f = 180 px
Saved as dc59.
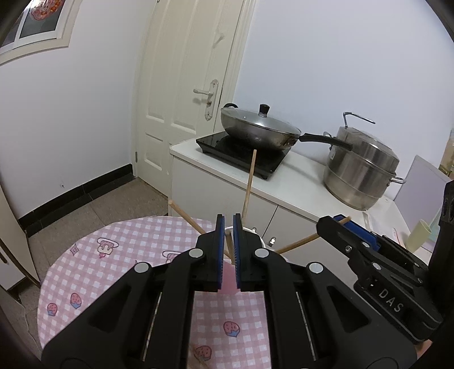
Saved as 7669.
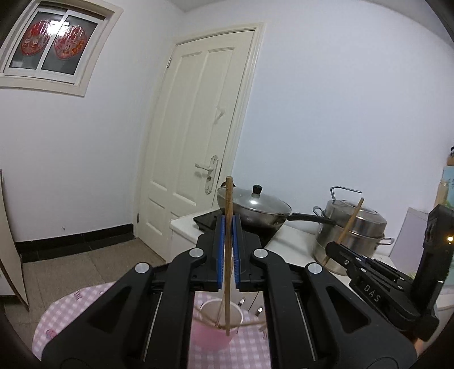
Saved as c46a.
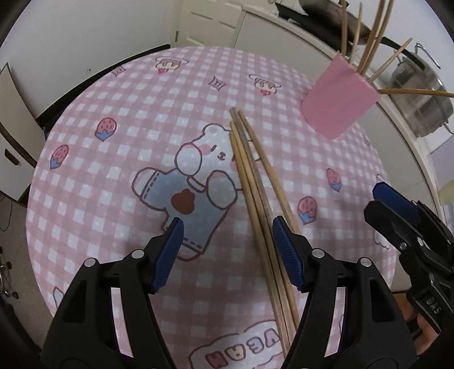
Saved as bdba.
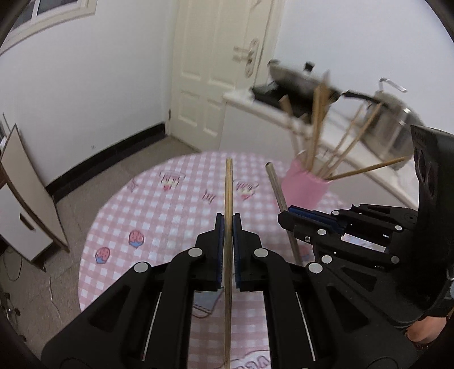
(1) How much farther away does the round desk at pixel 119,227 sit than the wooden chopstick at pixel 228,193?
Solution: About 10.1 cm.
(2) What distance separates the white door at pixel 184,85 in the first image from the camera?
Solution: The camera is 101.9 cm from the white door at pixel 184,85 in the first image.
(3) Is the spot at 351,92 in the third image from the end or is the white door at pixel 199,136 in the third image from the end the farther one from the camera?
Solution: The white door at pixel 199,136 in the third image from the end is the farther one.
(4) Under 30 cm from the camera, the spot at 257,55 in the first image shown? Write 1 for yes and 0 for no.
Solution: 0
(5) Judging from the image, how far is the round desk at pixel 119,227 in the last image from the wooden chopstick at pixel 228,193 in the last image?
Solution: 21.8 cm or so.
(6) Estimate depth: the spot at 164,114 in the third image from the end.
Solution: About 134.5 cm from the camera.
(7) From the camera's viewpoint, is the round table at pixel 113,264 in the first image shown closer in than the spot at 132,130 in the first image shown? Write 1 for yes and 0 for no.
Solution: 1
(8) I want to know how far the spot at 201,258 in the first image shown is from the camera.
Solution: Estimated at 7.5 cm.
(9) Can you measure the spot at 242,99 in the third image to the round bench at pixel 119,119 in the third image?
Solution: I'd say 15.0 cm.
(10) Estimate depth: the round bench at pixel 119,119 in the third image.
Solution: It's about 15.7 cm away.
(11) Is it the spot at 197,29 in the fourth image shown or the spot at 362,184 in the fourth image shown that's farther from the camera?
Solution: The spot at 197,29 in the fourth image shown is deeper.
